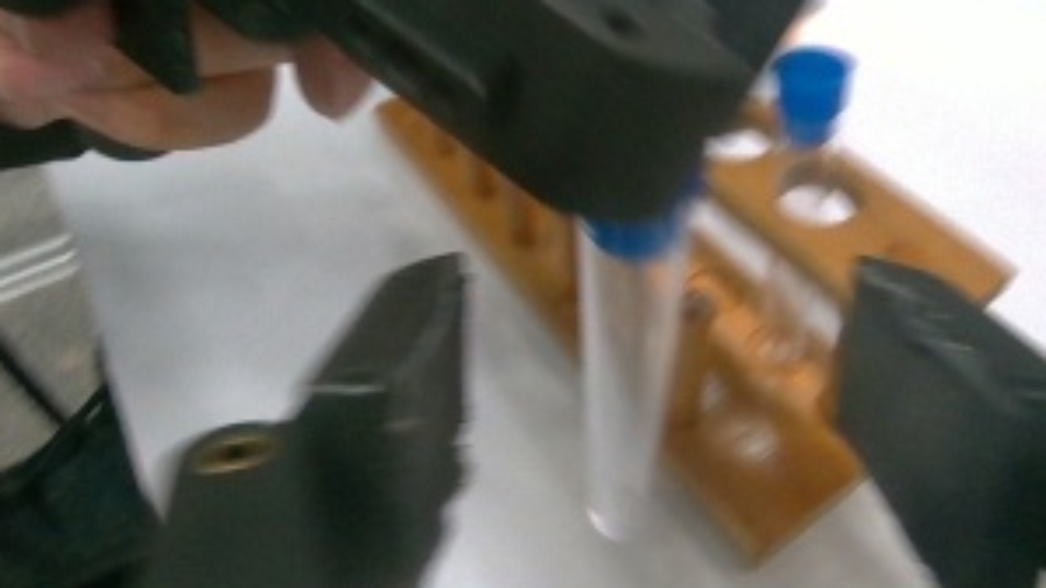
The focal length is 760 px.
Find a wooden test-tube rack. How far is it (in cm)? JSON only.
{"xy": [757, 456], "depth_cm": 22.3}
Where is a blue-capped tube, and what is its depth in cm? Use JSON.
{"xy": [634, 250], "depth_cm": 8.9}
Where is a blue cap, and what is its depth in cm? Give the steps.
Position in the image: (813, 68)
Edge pixels: (813, 47), (813, 145)
Size in pixels = 145 - 47 = 98 px
Physical size ≈ 2.2 cm
Distance from the camera = focal length × physical size / size in pixels = 760 × 2.2 / 98 = 17.1 cm
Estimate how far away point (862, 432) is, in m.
0.093
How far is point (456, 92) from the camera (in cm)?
7.6
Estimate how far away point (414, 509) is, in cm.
7.7
